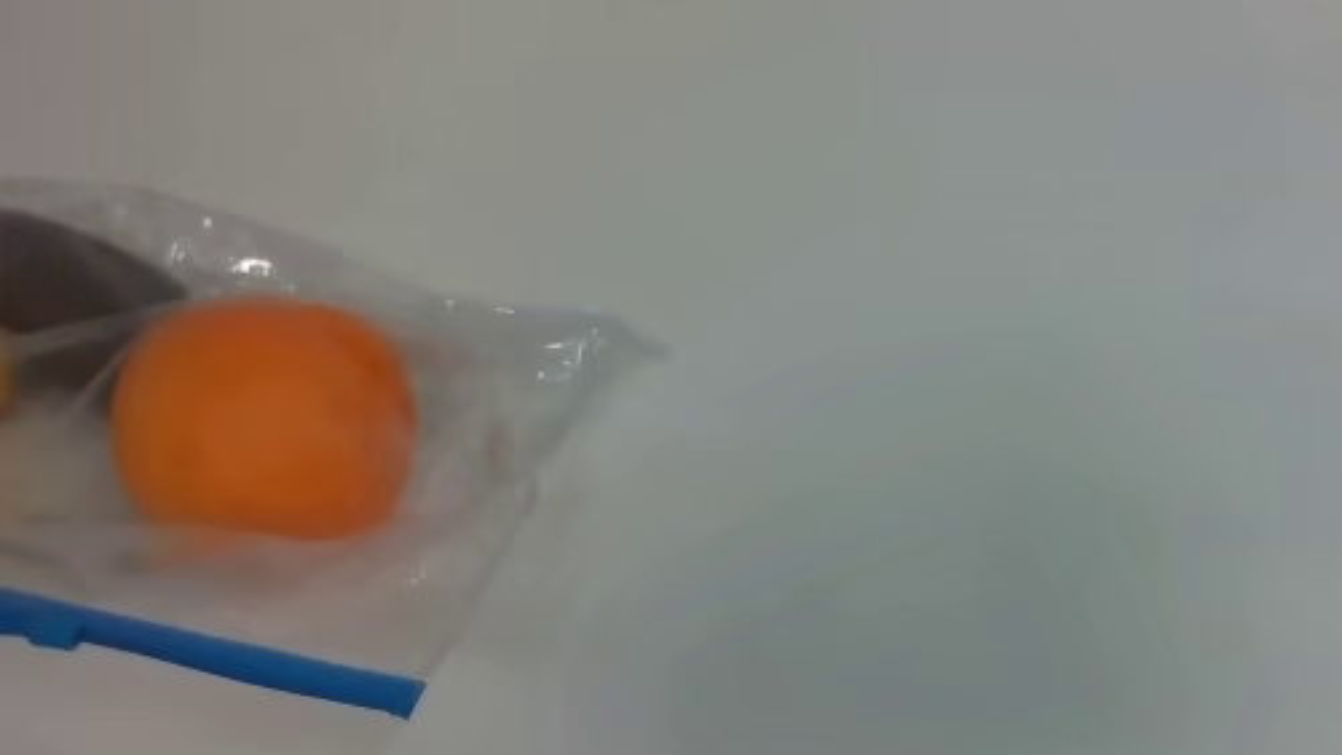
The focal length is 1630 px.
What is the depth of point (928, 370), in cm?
52.9
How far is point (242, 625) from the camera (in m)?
0.46
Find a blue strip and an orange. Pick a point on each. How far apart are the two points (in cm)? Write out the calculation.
Blue strip: at (57, 625), depth ≈ 34.4 cm
Orange: at (263, 410), depth ≈ 43.6 cm
Difference in the image plane ≈ 4.9 cm
Depth difference = 43.6 − 34.4 = 9.2 cm
Total distance = √(difference in the image plane² + depth difference²) = √(4.9² + 9.2²) = 10.4 cm
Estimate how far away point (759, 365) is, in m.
0.53
